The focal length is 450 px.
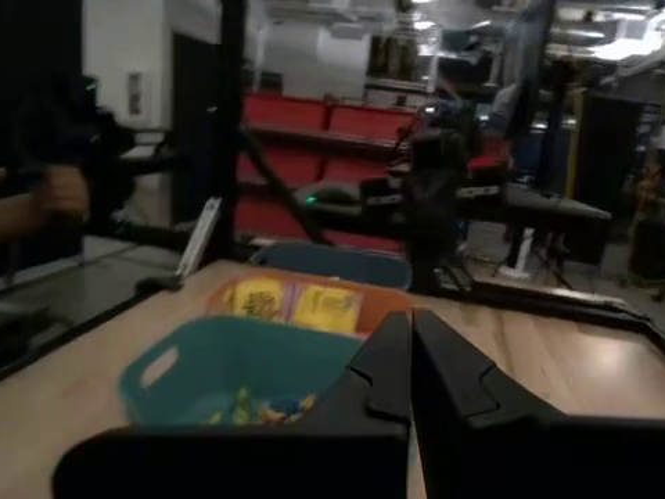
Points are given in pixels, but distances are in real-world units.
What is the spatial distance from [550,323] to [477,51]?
4.682m

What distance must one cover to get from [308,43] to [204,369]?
4083 mm

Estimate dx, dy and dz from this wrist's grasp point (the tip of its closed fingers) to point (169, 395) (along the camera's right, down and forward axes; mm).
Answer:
(-142, 94, 245)

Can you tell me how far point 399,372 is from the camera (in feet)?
0.237

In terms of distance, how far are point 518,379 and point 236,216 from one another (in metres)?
0.550

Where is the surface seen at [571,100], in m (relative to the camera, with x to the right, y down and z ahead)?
(0.669, -0.417, 1.222)

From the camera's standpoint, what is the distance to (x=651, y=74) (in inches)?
183.85

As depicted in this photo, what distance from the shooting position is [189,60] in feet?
11.403

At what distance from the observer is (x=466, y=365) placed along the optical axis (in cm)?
7.4

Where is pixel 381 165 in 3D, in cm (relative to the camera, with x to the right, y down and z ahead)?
(30.1, -50.8, 272.9)

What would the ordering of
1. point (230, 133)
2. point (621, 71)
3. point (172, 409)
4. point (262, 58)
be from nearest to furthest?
point (172, 409) → point (230, 133) → point (262, 58) → point (621, 71)

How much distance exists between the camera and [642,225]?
170.90 inches

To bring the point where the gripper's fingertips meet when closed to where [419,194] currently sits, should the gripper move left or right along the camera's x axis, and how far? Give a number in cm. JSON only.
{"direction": "right", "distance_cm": 8.9}

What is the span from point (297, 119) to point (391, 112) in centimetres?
57.7

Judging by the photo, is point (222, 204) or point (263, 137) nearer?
point (222, 204)

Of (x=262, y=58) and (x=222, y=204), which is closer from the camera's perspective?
(x=222, y=204)

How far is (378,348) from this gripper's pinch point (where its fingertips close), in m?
0.027

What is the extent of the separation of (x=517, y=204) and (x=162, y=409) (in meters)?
0.899

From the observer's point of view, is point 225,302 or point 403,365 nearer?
point 403,365

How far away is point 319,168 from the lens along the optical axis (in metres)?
2.801

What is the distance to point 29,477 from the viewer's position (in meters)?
0.309

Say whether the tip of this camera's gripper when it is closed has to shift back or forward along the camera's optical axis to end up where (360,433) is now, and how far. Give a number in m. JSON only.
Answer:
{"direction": "back", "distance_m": 0.073}

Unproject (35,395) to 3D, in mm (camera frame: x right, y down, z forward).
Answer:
(-254, 125, 393)

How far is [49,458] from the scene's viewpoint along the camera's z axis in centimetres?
32.8

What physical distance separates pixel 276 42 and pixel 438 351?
14.154 ft

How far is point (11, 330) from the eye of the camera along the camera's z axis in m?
0.416

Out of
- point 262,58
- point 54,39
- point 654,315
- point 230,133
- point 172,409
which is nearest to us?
point 172,409
